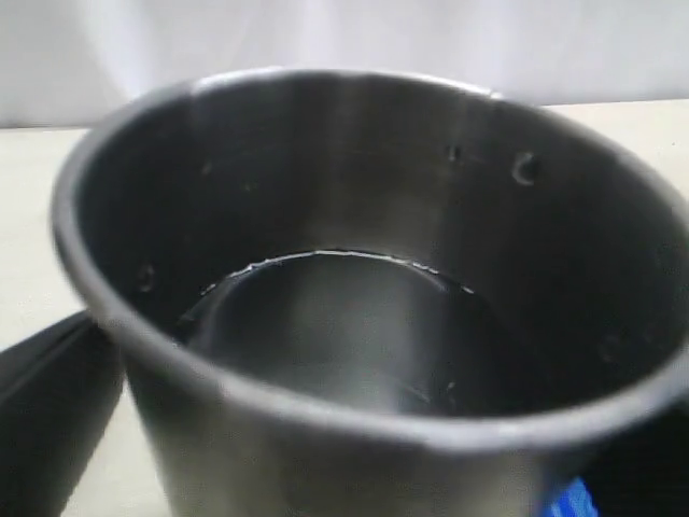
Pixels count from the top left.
The depth at the spot at (x=346, y=64) is 18 inches.
In camera coordinates, the spot at (x=50, y=84) has a depth of 15 inches.
The z-distance from the camera to the spot at (x=50, y=140) is 15 inches.
The camera is separated from the spot at (x=405, y=108) by 5 inches.
Looking at the spot at (x=342, y=158) and the spot at (x=97, y=474), the camera sits closer to the spot at (x=342, y=158).
The depth at the spot at (x=518, y=37) is 19 inches.
